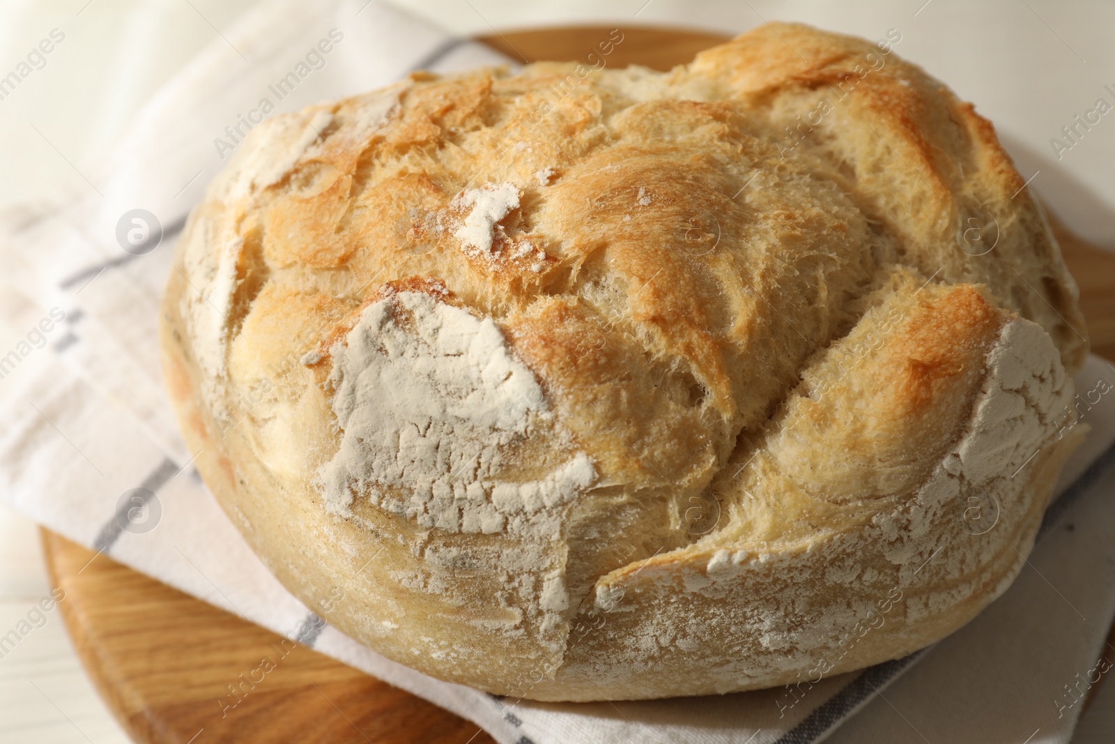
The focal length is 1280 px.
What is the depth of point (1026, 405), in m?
0.308
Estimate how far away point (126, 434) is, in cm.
41.1
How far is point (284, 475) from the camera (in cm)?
31.3
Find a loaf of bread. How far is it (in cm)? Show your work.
Position in the image: (630, 366)
Edge pixels: (168, 366), (1079, 366)
Apparent span = 1079 - 168 = 911 px
Actual span ≈ 22.0 cm
Depth = focal length * actual span / apparent span = 1280 * 22.0 / 911 = 30.9 cm
